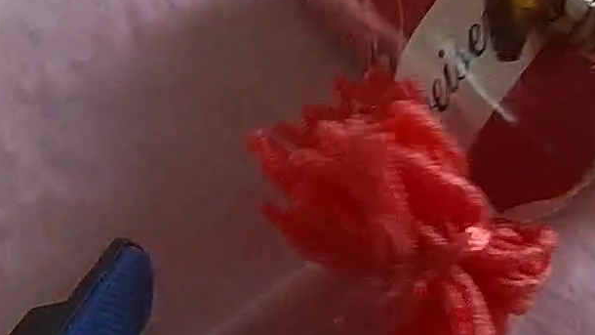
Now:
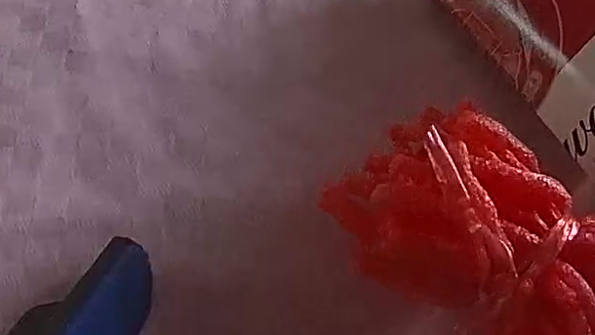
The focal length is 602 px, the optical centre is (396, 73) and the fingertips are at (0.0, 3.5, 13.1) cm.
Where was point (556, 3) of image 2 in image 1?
out of view
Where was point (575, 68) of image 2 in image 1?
[412, 46]
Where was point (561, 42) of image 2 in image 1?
[401, 21]
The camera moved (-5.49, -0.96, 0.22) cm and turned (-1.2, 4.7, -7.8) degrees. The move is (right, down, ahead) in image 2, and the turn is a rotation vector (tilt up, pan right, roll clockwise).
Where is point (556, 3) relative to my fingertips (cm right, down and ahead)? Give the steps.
Match in image 1: out of view, so can't triangulate
Estimated depth ≈ 16.3 cm
Right of the camera ≈ 4.5 cm
Down from the camera ≈ -2.0 cm
From the fingertips = (right, down, depth) − fingertips = (4.5, -2.0, 16.3) − (0.0, 3.5, 13.1) = (4.5, -5.5, 3.2) cm
Would the fingertips close on that exact spot? no
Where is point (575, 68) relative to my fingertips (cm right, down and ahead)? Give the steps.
Match in image 1: (412, 46)
Lens distortion: small
Without the rotation = (412, 46) rotated by (1.2, -4.7, 7.8) degrees = (367, 32)
Disparity in x = 367 − 575 = -208 px
Pixels from centre = 367 − 396 = -29 px
Depth = (focal length × move right − pixels from centre × move ahead) / disparity = (602 × (-5.49) − (-29) × 0.22) / (-208) = (-3304.98 − (-6.38)) / (-208) = -3298.6 / (-208) = 15.9 cm
Right of the camera ≈ 4.9 cm
Down from the camera ≈ -0.1 cm
From the fingertips = (right, down, depth) − fingertips = (4.9, -0.1, 15.9) − (0.0, 3.5, 13.1) = (4.9, -3.6, 2.8) cm
Would the fingertips close on that exact spot? no
